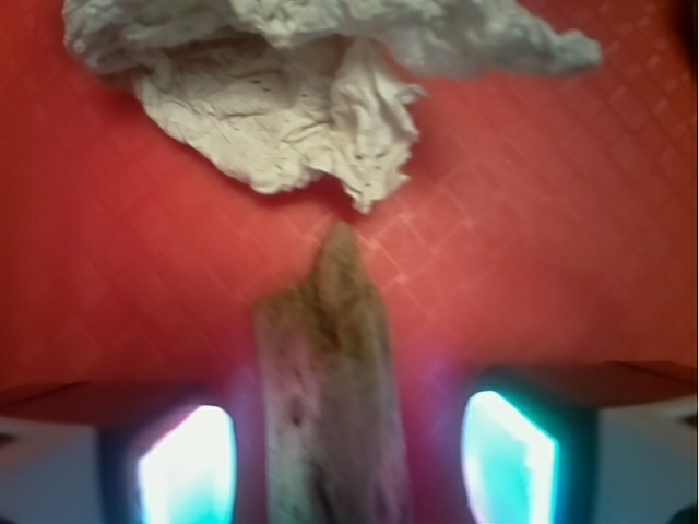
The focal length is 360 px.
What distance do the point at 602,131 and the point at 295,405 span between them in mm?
80

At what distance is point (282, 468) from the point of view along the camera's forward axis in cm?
6.0

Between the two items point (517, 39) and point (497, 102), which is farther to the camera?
point (497, 102)

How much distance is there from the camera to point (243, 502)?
6.1 cm

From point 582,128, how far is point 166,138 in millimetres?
80

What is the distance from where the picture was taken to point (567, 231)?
0.218 ft

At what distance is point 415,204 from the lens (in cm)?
6.5

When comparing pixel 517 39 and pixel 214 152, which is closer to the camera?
pixel 517 39

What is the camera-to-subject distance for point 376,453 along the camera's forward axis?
0.197 ft

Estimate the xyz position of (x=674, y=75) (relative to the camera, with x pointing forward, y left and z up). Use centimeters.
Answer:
(7.1, -7.8, 4.4)

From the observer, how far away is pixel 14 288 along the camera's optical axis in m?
0.06

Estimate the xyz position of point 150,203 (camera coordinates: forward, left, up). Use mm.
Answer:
(62, 32, 11)

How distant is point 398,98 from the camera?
0.165ft

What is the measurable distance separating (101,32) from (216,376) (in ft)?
0.18

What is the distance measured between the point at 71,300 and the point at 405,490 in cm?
6.8

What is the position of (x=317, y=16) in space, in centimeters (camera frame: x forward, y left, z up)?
(4.4, 0.2, 3.2)

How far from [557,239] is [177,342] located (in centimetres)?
7.2

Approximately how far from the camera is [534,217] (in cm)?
6.6

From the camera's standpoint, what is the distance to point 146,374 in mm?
61
